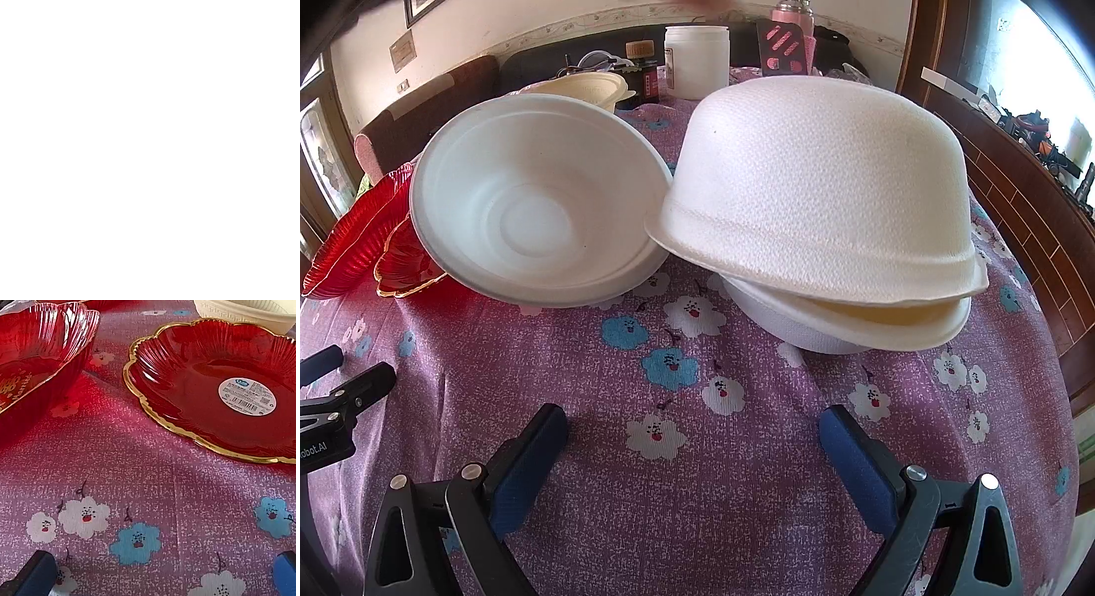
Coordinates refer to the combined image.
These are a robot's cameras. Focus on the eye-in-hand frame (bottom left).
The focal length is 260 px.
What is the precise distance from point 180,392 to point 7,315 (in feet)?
0.674

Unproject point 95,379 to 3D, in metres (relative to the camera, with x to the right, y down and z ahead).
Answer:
(-0.041, -0.054, 0.193)

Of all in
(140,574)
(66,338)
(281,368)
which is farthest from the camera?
(66,338)

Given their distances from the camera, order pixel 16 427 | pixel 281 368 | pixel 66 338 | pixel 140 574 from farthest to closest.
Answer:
pixel 66 338 → pixel 281 368 → pixel 16 427 → pixel 140 574

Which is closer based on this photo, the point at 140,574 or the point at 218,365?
the point at 140,574

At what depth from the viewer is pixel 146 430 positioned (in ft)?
0.507

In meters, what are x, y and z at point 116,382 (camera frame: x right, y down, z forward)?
(-0.024, -0.050, 0.188)

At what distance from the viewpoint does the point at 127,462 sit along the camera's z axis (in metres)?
0.140

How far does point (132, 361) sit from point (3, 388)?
0.127 meters

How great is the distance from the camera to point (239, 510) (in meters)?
0.117

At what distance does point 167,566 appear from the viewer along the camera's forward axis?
0.336ft

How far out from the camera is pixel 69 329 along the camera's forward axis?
0.659ft

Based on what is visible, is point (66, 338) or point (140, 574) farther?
point (66, 338)

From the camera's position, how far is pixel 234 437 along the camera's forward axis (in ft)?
0.483

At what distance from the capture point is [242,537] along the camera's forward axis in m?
0.108

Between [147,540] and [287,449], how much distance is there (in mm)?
92

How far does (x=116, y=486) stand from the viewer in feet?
0.430

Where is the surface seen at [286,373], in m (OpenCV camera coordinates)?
(0.110, -0.063, 0.181)

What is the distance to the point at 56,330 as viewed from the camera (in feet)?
0.692

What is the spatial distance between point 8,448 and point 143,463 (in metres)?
0.092

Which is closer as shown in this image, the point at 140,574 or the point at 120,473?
the point at 140,574

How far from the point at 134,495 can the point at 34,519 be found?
0.178 ft

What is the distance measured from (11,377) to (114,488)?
0.166m
